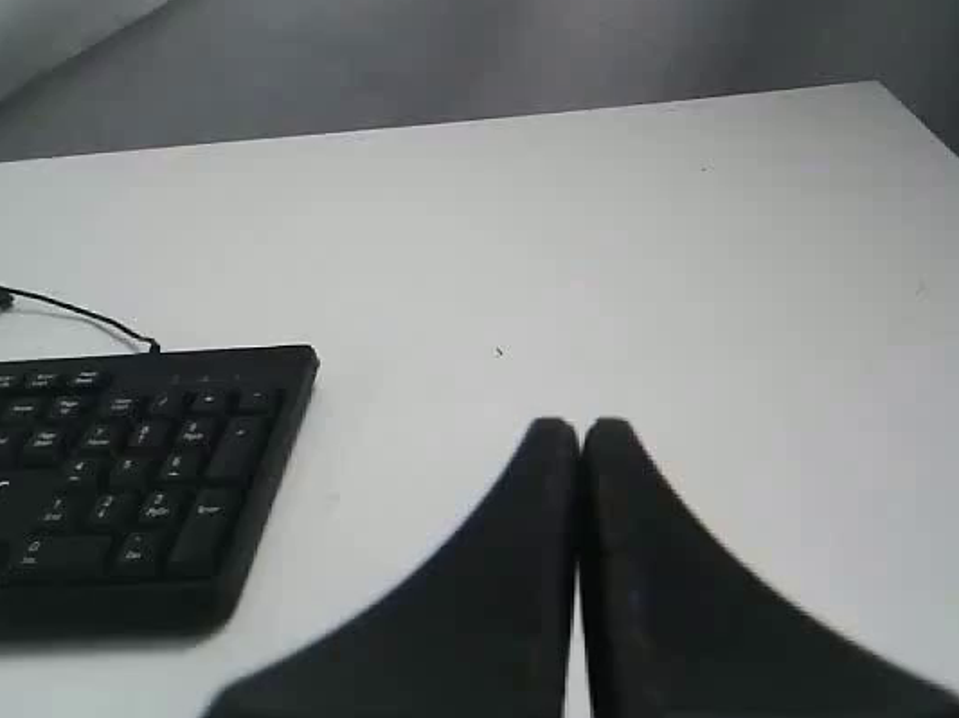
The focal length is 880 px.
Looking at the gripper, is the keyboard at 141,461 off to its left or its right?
Left, I think.

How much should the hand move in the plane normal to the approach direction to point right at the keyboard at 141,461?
Move the gripper 6.6 in left and 4.6 in down.

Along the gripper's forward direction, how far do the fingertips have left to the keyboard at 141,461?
The keyboard at 141,461: 8.1 in.

